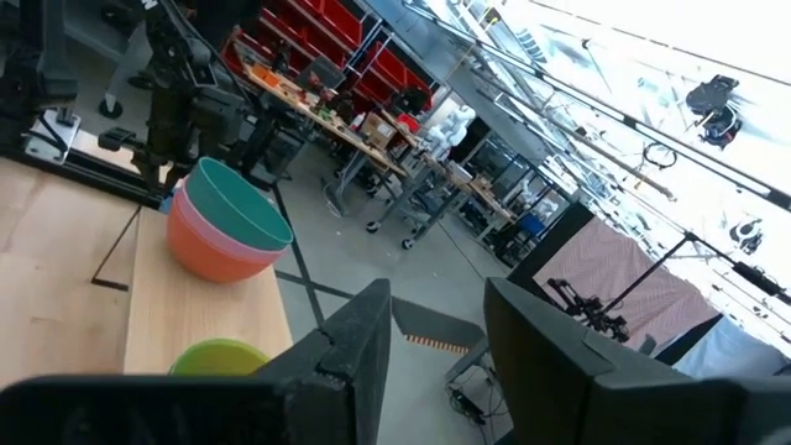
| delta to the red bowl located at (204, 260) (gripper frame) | 230 mm to the left, 140 mm down, 312 mm forward. |
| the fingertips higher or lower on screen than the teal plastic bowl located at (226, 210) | Lower. |
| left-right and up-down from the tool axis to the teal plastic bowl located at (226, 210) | 195 mm to the left, 81 mm down. |
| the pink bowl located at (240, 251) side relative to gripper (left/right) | Left. |
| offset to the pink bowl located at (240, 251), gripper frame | 187 mm to the left, 130 mm down, 313 mm forward. |
